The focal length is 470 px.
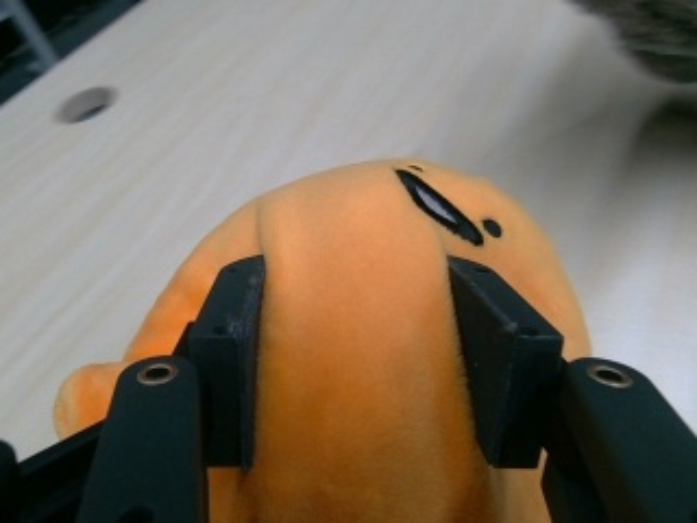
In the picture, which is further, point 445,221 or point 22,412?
point 22,412

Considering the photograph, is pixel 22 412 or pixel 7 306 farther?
pixel 7 306

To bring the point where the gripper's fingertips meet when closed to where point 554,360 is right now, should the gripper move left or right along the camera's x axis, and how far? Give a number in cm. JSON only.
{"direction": "right", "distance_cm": 2.9}

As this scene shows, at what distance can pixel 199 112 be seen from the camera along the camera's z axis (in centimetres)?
34.4

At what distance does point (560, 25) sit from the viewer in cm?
35.1

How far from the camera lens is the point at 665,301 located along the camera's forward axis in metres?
0.214

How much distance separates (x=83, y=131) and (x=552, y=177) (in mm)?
330

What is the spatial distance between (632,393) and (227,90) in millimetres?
352

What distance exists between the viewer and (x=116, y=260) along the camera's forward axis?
266 millimetres

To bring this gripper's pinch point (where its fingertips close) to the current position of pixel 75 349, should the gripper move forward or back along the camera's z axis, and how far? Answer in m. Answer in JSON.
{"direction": "forward", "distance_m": 0.119}

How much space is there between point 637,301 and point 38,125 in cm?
42.5

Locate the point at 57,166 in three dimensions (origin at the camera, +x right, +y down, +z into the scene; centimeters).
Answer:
(-21.2, -6.9, 32.7)

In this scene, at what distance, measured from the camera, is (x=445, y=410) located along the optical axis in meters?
0.084

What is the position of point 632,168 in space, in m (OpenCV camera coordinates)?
(0.150, -0.049, 0.262)

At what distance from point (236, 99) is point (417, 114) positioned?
13.6cm

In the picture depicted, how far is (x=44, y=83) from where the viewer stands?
0.404m

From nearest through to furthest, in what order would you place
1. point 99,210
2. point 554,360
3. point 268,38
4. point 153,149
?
1. point 554,360
2. point 99,210
3. point 153,149
4. point 268,38

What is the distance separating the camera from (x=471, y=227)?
0.349 ft

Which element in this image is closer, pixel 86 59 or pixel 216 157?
pixel 216 157

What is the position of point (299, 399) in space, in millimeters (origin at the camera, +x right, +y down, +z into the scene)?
(-9, 25, 85)

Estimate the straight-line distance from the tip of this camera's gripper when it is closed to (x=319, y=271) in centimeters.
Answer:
2.4

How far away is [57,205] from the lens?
11.85 inches

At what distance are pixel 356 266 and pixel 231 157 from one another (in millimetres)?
241

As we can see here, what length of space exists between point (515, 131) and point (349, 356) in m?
0.246

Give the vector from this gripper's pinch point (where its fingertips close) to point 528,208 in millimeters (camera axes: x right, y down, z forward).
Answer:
(92, -35, 140)

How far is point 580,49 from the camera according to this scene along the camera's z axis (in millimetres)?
331

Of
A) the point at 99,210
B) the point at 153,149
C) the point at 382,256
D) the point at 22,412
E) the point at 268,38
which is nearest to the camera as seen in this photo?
the point at 382,256
